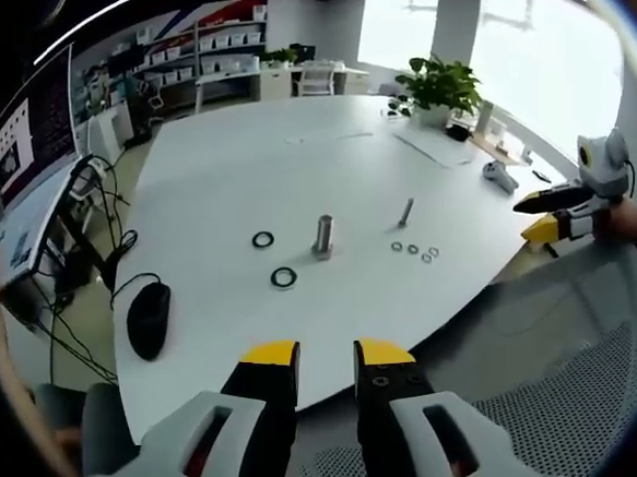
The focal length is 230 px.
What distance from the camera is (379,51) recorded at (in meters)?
2.987

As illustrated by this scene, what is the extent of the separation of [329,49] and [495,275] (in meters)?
5.609

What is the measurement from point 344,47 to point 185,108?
3504 millimetres

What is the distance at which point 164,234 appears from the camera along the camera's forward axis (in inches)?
14.19

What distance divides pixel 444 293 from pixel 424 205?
0.216m

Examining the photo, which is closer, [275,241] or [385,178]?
[275,241]

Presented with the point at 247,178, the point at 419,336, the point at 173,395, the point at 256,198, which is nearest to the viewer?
the point at 173,395

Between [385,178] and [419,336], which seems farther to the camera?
[385,178]

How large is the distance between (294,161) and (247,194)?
0.552ft

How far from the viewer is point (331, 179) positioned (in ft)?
1.630

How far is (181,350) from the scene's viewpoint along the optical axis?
0.230m

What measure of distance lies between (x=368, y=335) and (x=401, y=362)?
0.200 metres

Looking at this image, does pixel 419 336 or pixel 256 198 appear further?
pixel 256 198

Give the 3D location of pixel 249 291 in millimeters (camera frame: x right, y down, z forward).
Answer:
(-94, 73, 299)

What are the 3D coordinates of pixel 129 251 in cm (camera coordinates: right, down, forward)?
(-35.4, 2.4, 32.5)

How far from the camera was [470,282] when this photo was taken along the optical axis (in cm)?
32.3

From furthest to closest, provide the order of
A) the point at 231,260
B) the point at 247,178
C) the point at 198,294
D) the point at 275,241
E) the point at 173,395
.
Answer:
the point at 247,178 > the point at 275,241 > the point at 231,260 > the point at 198,294 > the point at 173,395

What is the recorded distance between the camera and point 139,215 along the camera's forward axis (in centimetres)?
39.1

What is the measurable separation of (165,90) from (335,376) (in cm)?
531.0

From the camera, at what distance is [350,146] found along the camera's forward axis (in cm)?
62.8

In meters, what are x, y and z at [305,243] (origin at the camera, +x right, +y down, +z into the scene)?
(-0.021, 0.009, 0.364)

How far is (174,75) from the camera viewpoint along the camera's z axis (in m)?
3.185

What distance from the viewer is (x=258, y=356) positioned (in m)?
0.086
